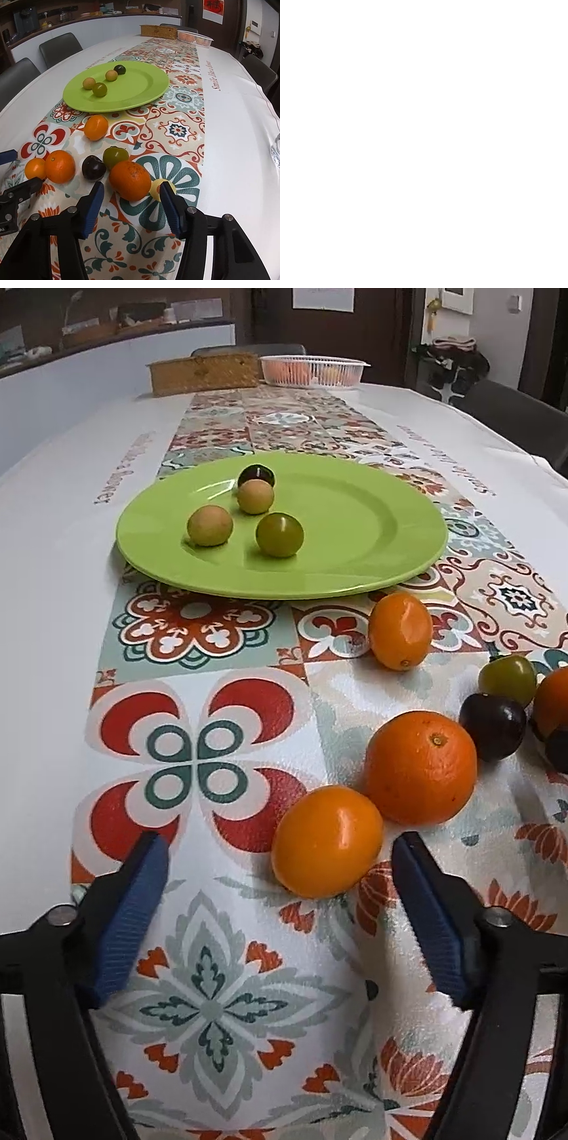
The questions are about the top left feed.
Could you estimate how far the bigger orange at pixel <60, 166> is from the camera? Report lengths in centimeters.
It's 12.7 cm away.
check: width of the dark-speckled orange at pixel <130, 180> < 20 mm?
nope
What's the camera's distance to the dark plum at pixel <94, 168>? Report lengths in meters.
Looks like 0.133 m.
